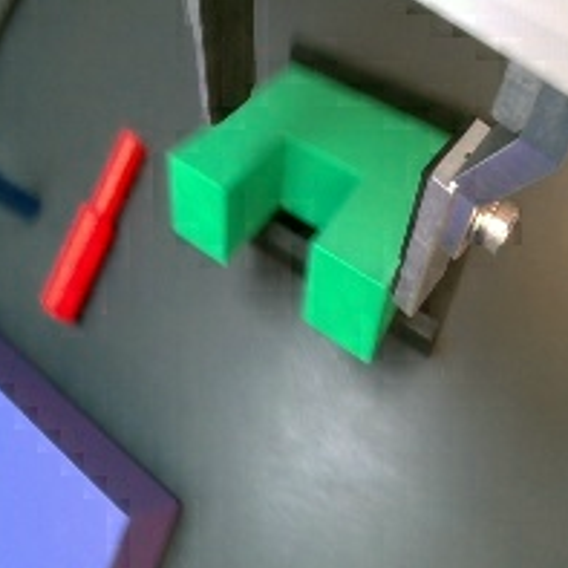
The surface at x=252, y=223 lies at a distance from the surface at x=488, y=1 of about fifteen centimetres.
The real-world distance between the surface at x=269, y=540 and the surface at x=139, y=295 is approximately fourteen centimetres.
In the depth comparison of the surface at x=252, y=223 and the surface at x=139, y=295, the closer one is the surface at x=252, y=223.
Between the surface at x=439, y=200 and the surface at x=488, y=1, the object deeper in the scene is the surface at x=439, y=200.
